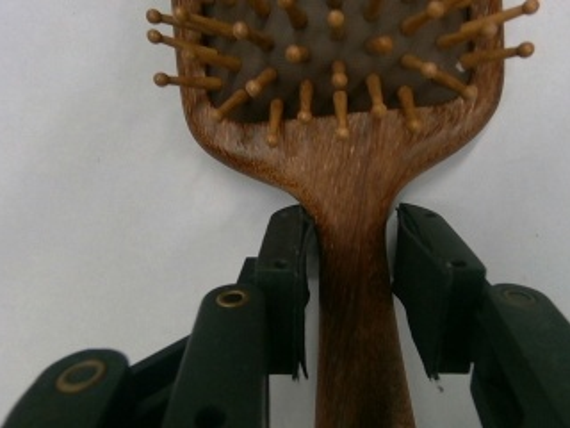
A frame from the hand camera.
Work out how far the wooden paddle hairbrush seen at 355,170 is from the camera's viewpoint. 8.7cm
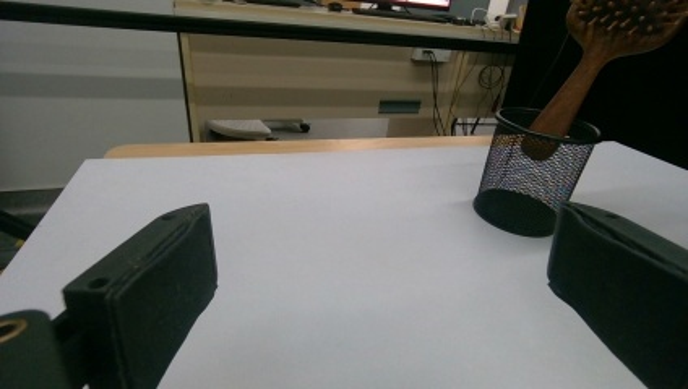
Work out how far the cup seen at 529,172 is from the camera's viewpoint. 30.4cm
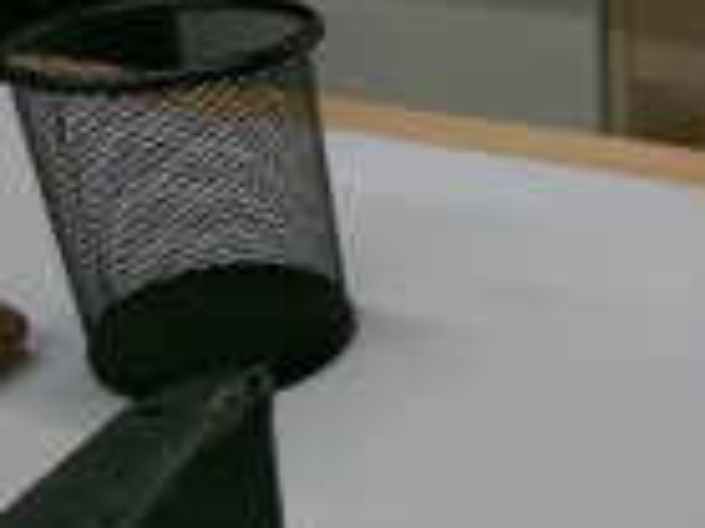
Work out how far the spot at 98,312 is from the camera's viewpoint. 34.1cm
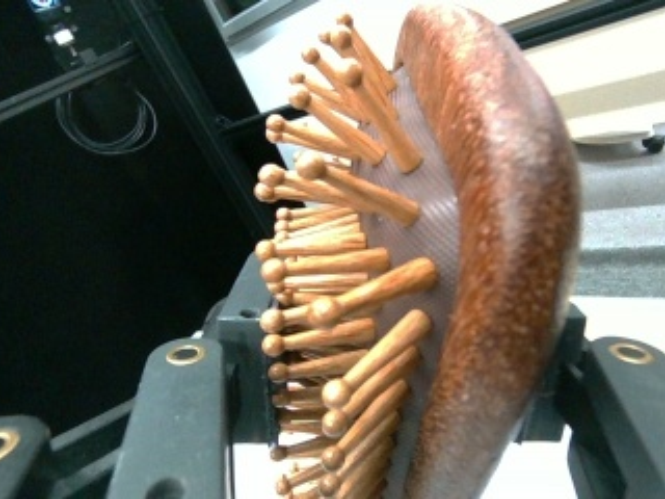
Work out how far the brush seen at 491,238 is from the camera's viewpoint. 5.5cm
